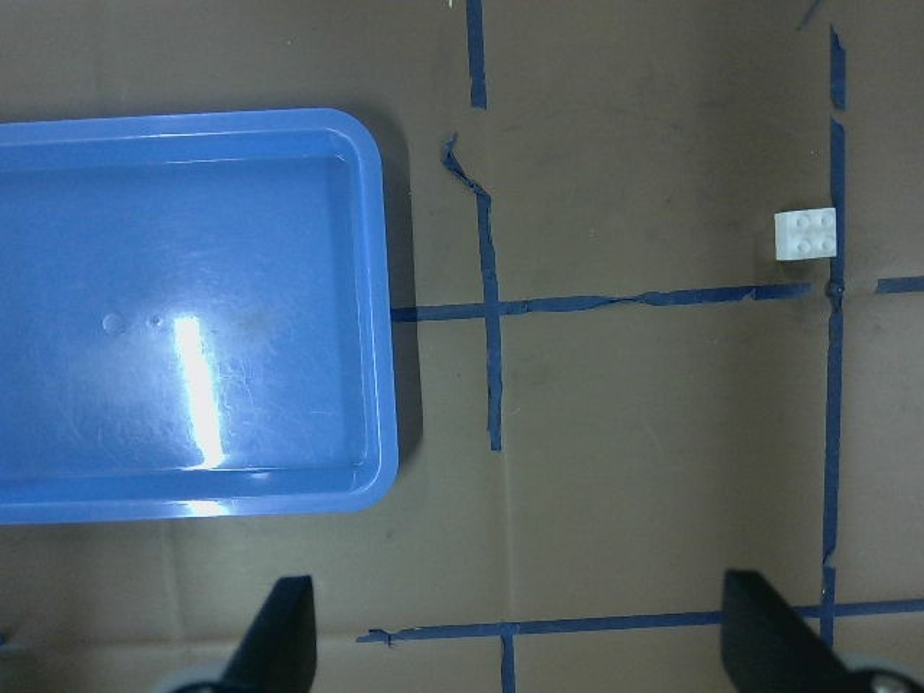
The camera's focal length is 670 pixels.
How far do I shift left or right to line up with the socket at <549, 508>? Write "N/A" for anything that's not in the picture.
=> N/A
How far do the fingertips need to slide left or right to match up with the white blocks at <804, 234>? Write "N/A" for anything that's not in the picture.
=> 209 mm right.
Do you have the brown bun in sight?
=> No.
